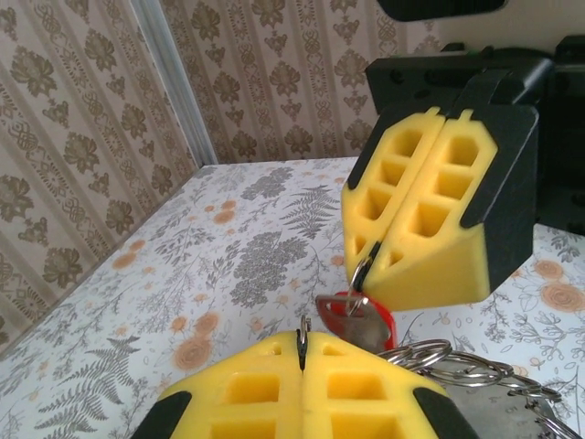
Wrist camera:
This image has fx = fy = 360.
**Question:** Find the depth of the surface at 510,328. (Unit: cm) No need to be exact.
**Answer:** 35

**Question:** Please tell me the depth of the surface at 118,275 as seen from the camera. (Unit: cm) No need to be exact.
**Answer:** 56

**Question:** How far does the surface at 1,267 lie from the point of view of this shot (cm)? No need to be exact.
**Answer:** 50

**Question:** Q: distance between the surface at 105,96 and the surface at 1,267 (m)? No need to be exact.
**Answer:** 0.34

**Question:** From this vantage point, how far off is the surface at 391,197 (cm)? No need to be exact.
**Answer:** 12

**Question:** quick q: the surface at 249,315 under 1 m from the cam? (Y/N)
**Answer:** Y

